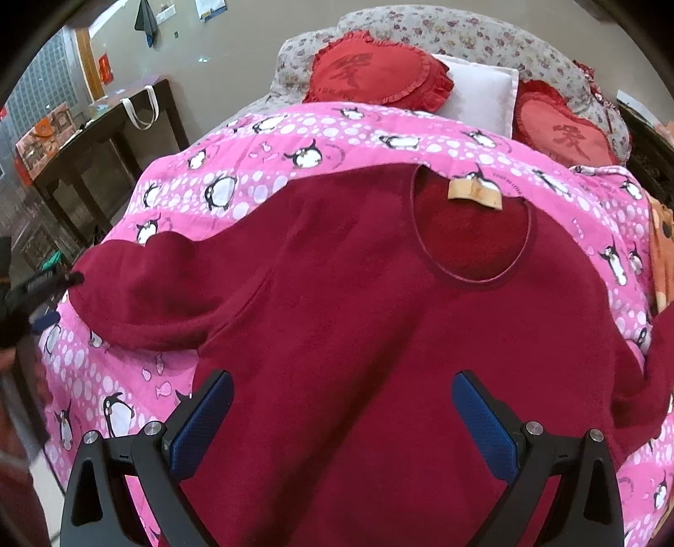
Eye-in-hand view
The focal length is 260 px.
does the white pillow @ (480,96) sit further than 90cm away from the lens No
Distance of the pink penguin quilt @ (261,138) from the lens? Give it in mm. ~286mm
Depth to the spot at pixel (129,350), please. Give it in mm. ~194mm
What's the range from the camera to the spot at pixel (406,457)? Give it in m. ~0.132m
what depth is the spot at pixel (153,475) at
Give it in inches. ~1.7in
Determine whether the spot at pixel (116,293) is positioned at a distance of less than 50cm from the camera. Yes
